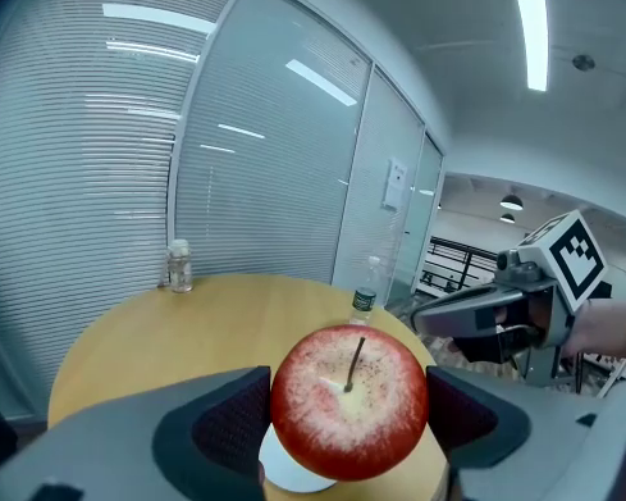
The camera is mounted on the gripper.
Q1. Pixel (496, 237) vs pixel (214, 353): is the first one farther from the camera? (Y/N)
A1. Y

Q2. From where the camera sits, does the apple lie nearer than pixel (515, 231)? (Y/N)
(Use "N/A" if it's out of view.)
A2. Y

